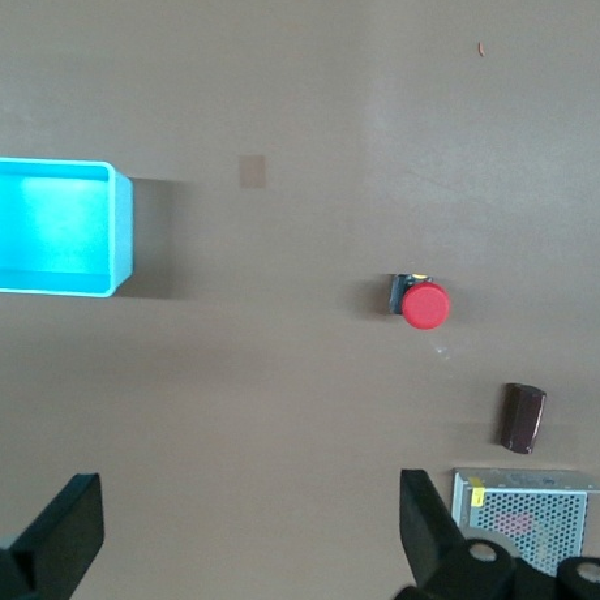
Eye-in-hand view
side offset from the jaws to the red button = 120 mm to the right.
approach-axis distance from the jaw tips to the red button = 238 mm.
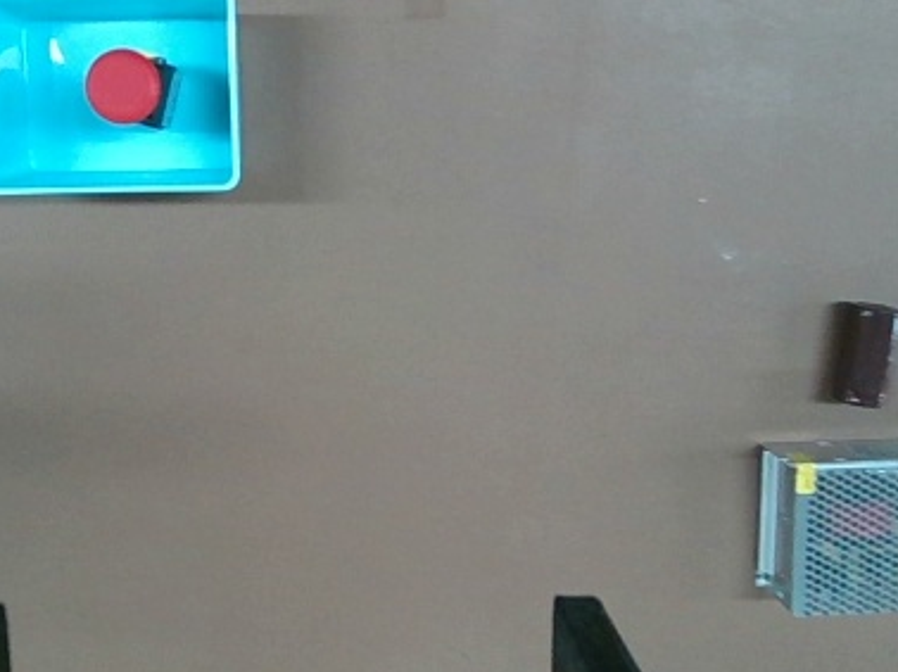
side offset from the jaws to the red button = 103 mm to the left.
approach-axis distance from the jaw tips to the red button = 320 mm.
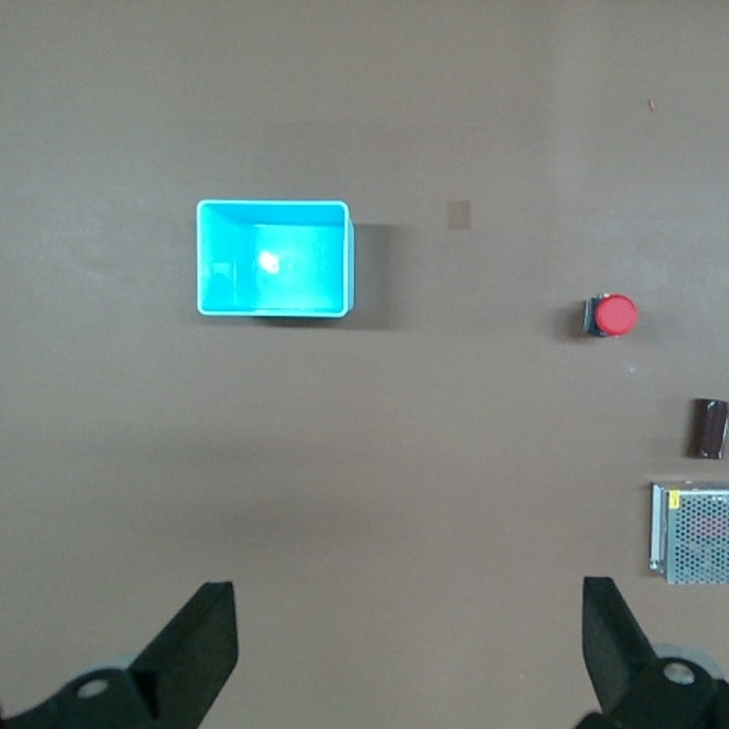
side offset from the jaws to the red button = 162 mm to the right.
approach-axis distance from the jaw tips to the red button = 386 mm.
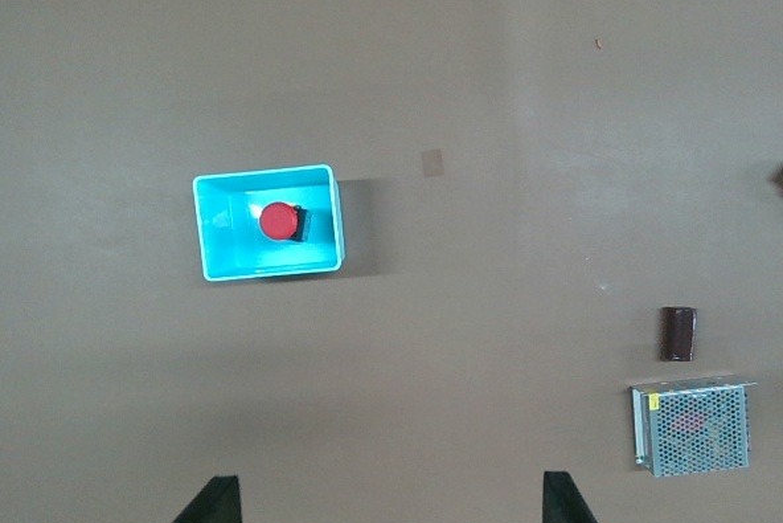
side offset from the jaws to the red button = 140 mm to the left.
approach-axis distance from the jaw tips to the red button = 361 mm.
